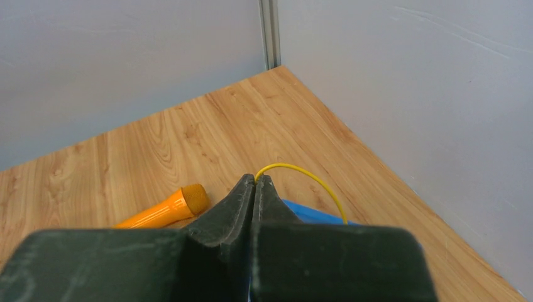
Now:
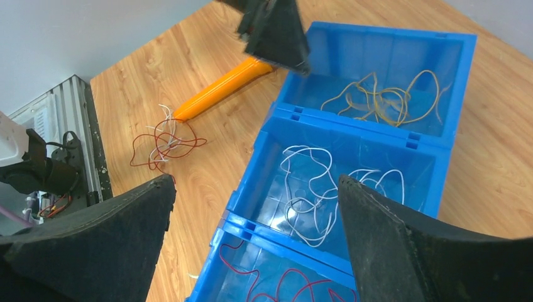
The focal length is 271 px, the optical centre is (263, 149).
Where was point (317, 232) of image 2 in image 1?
out of view
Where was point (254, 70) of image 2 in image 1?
[172, 216]
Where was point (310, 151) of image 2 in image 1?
out of view
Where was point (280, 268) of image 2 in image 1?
out of view
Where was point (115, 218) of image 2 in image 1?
on the gripper
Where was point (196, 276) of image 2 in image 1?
out of view
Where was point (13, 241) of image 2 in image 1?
on the gripper
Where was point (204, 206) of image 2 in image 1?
out of view
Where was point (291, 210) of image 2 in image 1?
out of view
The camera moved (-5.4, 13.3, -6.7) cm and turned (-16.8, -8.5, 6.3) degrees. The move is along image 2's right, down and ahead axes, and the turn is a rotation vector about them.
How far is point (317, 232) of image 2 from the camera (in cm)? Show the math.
Match in image 1: out of view, so can't triangulate
Depth by eye ≈ 37.9 cm
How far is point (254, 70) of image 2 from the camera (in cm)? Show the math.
Match in image 1: (172, 216)
Lens distortion: small
Corrected for the turn = (172, 216) rotated by (16.8, 8.5, -6.3) degrees = (220, 141)
Disparity in y = 141 − 70 = 71 px
Pixels from centre = 141 − 149 = -8 px
Depth = (focal length × move down − pixels from centre × move ahead) ÷ disparity = (271 × 13.3 − (-8) × (-6.7)) ÷ 71 = (3604.3 − 53.6) ÷ 71 = 3550.7 ÷ 71 = 50.0 cm
